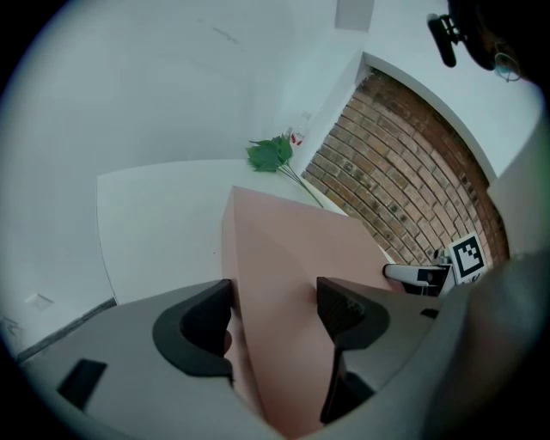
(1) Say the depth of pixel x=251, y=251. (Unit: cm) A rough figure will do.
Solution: 10cm
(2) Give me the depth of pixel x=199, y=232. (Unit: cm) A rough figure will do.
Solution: 16cm
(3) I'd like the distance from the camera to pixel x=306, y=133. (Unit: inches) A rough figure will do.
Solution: 17in
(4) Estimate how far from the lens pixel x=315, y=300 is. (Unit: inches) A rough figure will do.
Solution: 4in
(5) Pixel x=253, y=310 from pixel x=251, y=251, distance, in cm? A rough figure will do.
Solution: 4cm
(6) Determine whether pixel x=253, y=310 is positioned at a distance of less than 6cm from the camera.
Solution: no
